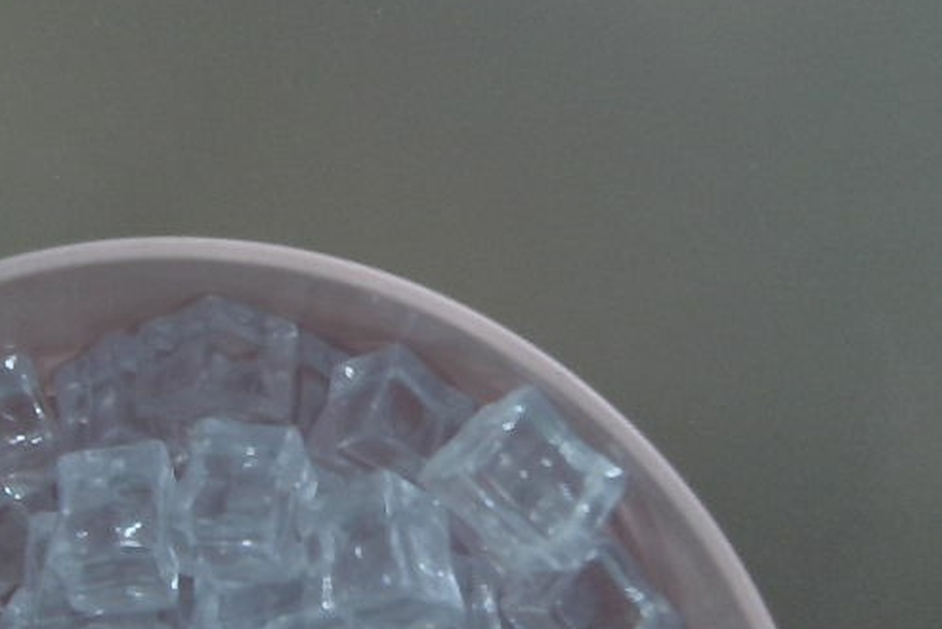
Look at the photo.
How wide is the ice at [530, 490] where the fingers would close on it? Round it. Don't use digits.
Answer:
three centimetres
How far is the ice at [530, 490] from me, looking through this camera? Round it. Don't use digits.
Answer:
fifteen centimetres
